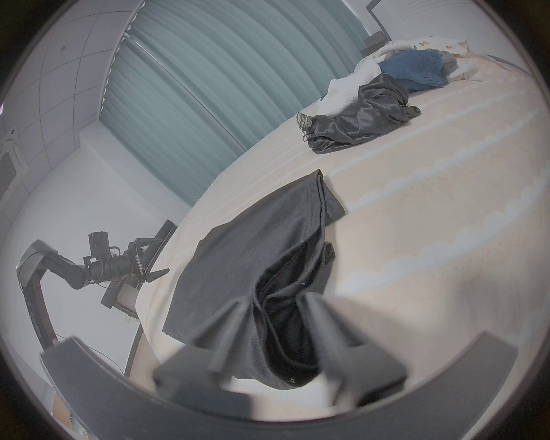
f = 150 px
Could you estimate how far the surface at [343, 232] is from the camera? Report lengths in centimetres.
12.9 centimetres.
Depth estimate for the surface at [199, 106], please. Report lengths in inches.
49.6 inches.
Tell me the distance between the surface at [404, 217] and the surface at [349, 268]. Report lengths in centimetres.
6.1 centimetres.
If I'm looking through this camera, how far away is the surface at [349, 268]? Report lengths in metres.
0.105 metres.
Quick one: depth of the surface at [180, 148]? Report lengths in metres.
1.661 metres.
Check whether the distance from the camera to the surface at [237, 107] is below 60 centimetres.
No.
